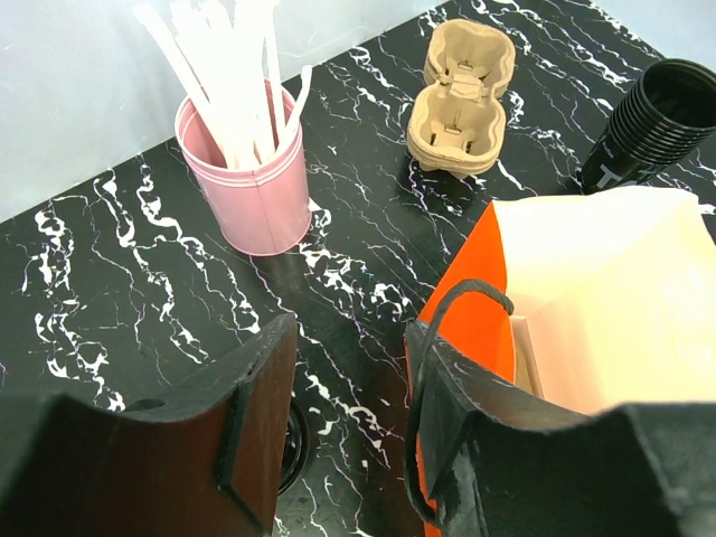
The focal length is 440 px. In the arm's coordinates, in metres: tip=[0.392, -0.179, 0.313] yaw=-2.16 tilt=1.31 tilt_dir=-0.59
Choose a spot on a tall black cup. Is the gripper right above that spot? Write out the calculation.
Tall black cup: at (660, 128)
Where the gripper would land: (343, 426)
Gap right in the image ≈ 0.291 m
Gap up in the image ≈ 0.257 m
Image right, in the arm's axes = (cos(yaw), sin(yaw)) = (cos(-2.16), sin(-2.16)) = (-0.556, -0.831)
Image up, in the arm's axes = (-sin(yaw), cos(yaw)) = (0.831, -0.556)
Move = gap right × image right + gap up × image up = 0.291 × (-0.556, -0.831) + 0.257 × (0.831, -0.556) = (0.052, -0.385) m
Target = tip + move = (0.392, -0.179) + (0.052, -0.385) = (0.444, -0.564) m
Distance to move = √(0.052² + (-0.385)²) = 0.388 m
Lined up (within 0.02 m)? 0.388 ≥ 0.02, so no
